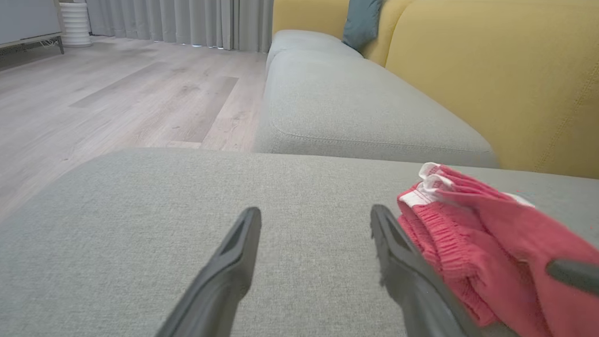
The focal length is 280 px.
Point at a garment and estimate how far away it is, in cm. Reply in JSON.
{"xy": [489, 242], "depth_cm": 17.9}
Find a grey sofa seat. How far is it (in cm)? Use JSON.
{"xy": [67, 288], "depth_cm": 19.3}
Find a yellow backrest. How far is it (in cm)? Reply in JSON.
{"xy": [553, 69], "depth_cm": 57.4}
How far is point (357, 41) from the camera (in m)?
1.761
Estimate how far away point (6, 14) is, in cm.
167.3
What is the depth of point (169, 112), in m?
1.457
